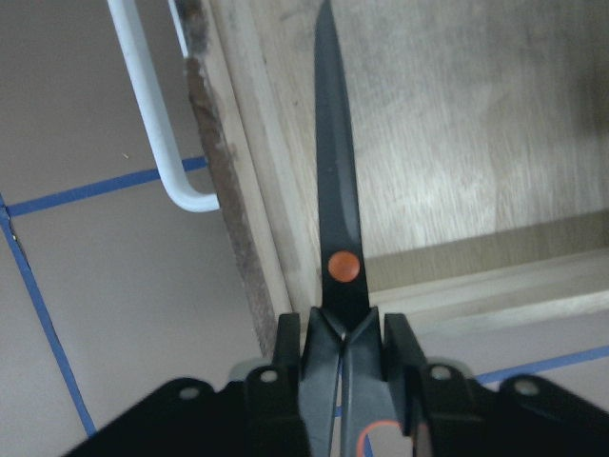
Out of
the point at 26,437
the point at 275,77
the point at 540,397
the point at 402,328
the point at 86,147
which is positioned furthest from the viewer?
the point at 26,437

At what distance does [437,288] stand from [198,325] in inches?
7.87

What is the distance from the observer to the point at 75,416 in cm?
39.3

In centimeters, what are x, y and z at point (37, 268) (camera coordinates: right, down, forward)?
(-22.6, 3.5, 36.5)

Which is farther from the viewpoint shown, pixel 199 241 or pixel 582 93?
pixel 199 241

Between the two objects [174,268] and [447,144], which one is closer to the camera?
[447,144]

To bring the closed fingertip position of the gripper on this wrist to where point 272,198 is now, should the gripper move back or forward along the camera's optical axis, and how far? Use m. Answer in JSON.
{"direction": "forward", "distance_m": 0.062}

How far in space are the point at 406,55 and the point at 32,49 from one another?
0.273 meters

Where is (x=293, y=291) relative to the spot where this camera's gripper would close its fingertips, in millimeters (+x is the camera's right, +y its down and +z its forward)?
(-21, -7, 57)

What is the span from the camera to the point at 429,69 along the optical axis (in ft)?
0.895

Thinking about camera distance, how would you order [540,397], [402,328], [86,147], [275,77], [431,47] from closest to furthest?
[540,397] → [402,328] → [275,77] → [431,47] → [86,147]

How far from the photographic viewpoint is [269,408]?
9.3 centimetres

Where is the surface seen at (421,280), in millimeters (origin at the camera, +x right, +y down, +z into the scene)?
(74, 37, 304)

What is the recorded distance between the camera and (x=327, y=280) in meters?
0.150

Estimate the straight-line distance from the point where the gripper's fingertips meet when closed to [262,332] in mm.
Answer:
49

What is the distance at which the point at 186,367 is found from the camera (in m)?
0.384

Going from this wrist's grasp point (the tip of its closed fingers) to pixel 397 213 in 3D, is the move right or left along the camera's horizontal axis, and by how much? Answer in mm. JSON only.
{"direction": "right", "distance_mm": 45}

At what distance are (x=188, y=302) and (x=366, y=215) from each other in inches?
6.82

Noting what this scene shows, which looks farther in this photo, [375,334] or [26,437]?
[26,437]

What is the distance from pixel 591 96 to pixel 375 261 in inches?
6.70

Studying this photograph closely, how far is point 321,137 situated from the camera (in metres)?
0.150

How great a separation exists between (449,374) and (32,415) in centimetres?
42.1

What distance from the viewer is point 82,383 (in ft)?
1.271

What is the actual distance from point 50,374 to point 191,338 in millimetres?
129

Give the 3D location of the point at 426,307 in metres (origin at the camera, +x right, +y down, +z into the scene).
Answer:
(0.072, 0.051, 0.281)

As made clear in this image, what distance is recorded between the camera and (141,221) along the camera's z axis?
356 mm

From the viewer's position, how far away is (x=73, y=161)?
13.63 inches
